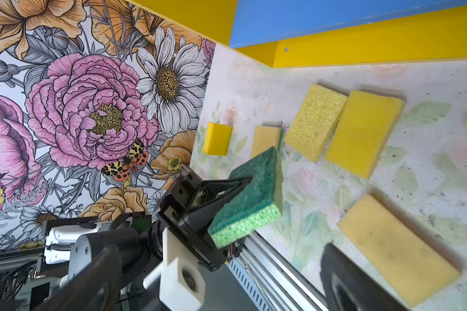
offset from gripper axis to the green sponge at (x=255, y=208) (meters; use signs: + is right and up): 0.03, -0.04
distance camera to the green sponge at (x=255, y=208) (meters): 0.17
